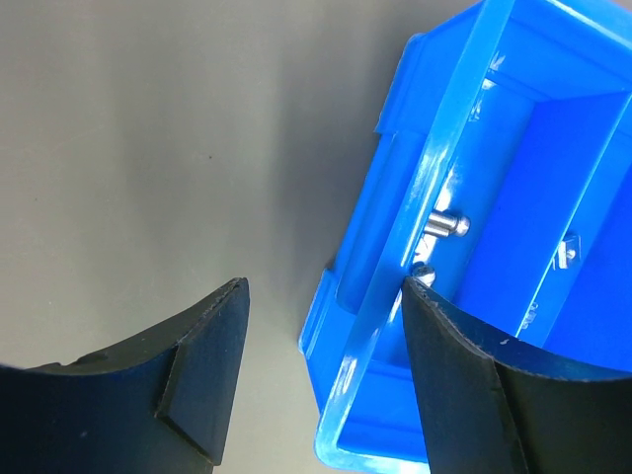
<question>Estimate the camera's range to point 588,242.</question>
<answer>24.5 cm</answer>
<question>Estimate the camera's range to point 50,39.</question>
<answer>17.1 cm</answer>
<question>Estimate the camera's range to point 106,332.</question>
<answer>20.7 cm</answer>
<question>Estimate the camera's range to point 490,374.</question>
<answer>6.8 cm</answer>
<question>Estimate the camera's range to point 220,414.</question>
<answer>11.1 cm</answer>
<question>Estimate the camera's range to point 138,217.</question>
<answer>19.6 cm</answer>
